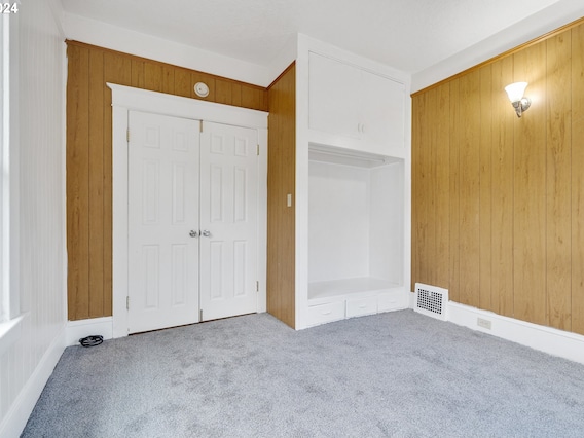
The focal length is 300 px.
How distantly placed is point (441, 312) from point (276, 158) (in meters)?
2.45

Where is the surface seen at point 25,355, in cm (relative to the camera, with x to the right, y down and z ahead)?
(-146, 75, 167)

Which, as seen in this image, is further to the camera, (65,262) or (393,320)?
(393,320)

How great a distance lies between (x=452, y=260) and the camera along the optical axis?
312 centimetres

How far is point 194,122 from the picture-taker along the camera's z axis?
307cm

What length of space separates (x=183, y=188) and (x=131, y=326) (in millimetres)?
1384

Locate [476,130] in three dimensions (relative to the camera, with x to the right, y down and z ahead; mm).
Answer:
(1841, -886, 2889)

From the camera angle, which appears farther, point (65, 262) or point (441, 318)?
point (441, 318)

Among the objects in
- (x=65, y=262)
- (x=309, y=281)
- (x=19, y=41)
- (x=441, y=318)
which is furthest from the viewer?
(x=309, y=281)

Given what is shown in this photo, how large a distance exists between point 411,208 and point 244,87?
2440mm

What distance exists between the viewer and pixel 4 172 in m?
1.41

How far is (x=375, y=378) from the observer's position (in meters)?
1.98

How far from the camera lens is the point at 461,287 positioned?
9.91 ft

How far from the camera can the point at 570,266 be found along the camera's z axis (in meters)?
2.25

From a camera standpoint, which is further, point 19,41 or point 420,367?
point 420,367

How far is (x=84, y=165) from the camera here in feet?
8.71

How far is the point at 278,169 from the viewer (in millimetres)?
3217

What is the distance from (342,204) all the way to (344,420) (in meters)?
2.76

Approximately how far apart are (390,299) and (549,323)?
4.74 feet

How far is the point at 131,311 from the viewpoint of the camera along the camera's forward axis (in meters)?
2.79

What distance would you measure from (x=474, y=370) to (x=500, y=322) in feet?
2.86

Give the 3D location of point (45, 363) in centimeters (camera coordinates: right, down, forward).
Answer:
(-162, 95, 199)

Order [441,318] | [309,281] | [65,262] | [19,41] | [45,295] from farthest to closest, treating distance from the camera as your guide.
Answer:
[309,281]
[441,318]
[65,262]
[45,295]
[19,41]
